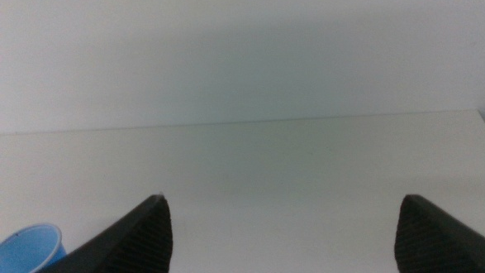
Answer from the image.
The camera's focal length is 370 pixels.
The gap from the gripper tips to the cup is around 15.1 in.
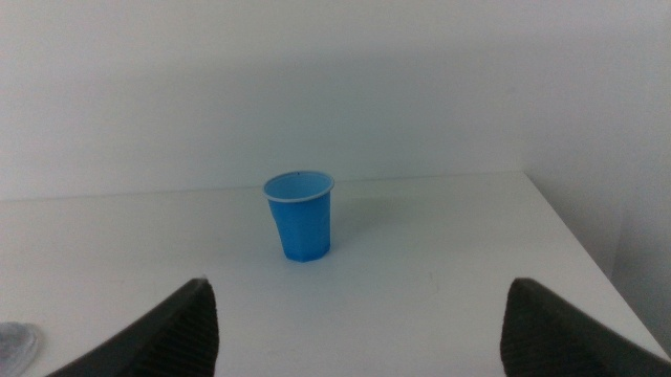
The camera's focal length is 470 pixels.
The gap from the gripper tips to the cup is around 13.9 in.
